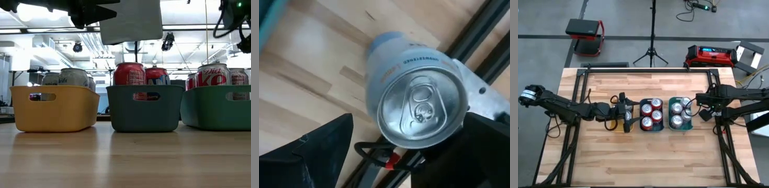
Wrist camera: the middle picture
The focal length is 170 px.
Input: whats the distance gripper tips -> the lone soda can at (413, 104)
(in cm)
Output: ~1.4 centimetres
